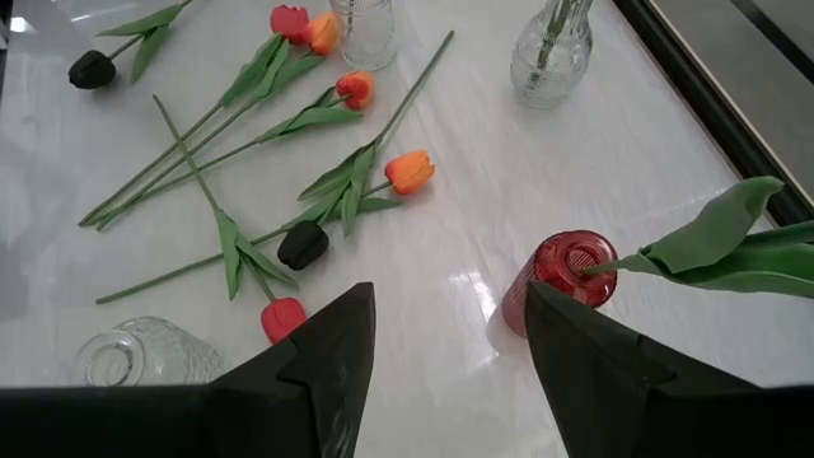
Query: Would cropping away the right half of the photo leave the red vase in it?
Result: no
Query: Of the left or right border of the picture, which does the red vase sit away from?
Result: left
